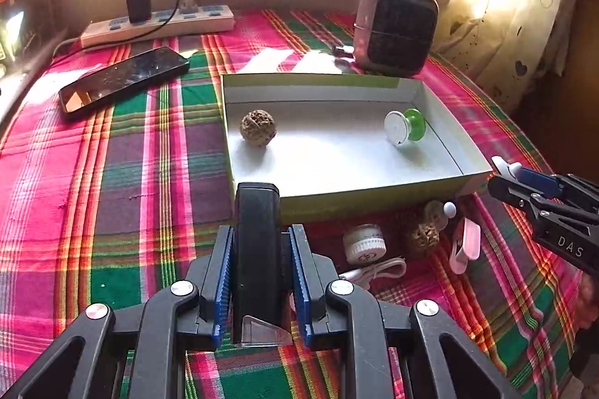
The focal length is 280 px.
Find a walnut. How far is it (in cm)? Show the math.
Location: (257, 127)
Opposite edges: (245, 115), (270, 140)
Size in the image = √((270 − 245)² + (140 − 115)²) = 35 px
True size ≈ 3.0 cm
Depth = focal length × true size / size in the image = 280 × 3.0 / 35 = 24.0 cm
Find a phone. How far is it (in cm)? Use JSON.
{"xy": [124, 79], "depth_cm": 28.5}
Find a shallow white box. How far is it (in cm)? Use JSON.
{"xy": [352, 201], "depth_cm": 17.9}
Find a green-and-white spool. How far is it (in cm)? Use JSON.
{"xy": [404, 127], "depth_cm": 23.5}
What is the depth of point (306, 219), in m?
0.19
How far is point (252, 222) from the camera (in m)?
0.10
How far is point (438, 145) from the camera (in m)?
0.26
